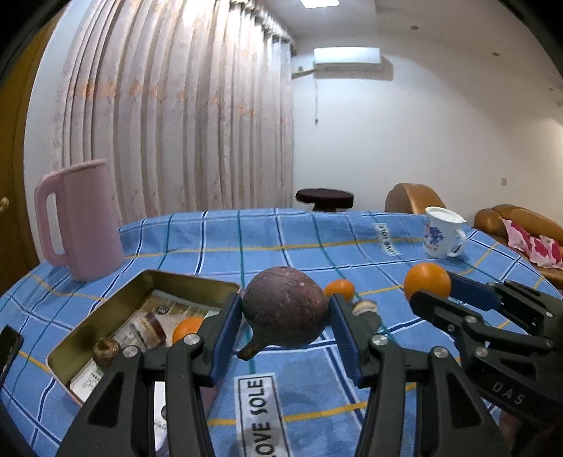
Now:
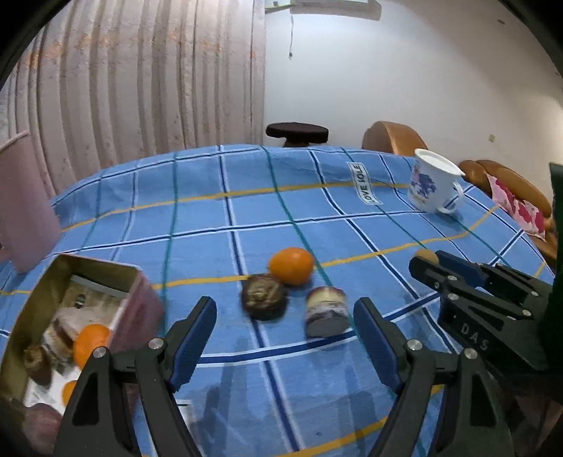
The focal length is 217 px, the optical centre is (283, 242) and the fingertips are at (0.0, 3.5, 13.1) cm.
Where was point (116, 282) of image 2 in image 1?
[201, 298]
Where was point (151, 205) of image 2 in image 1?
[219, 249]
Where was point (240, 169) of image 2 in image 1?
[292, 228]
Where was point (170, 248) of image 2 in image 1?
[243, 281]
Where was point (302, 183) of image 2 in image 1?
[339, 240]
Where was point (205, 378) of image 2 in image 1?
[283, 359]
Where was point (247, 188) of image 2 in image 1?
[299, 243]
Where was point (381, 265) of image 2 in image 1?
[401, 294]
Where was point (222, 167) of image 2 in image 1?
[278, 225]
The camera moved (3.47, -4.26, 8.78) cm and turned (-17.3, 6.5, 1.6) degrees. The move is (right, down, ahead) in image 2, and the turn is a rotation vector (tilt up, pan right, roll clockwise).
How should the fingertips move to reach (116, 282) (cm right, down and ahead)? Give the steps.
Same point in image 1: (201, 298)
Lens distortion: too large to triangulate
Depth by eye ≈ 15.7 cm
Right of the camera ≈ -15.8 cm
Down from the camera ≈ 3.8 cm
From the fingertips = (right, down, depth) - fingertips = (-15.8, 3.8, 15.7) - (0.0, 3.5, 13.1) = (-15.8, 0.3, 2.6) cm
Would closing now pinch that exact spot? no
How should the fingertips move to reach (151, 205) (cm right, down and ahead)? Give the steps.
Same point in image 1: (219, 249)
Lens distortion: too large to triangulate
Depth by eye ≈ 28.3 cm
Right of the camera ≈ -20.2 cm
Down from the camera ≈ -5.7 cm
From the fingertips = (right, down, depth) - fingertips = (-20.2, -5.7, 28.3) - (0.0, 3.5, 13.1) = (-20.2, -9.2, 15.2) cm
Would closing now pinch that exact spot? no
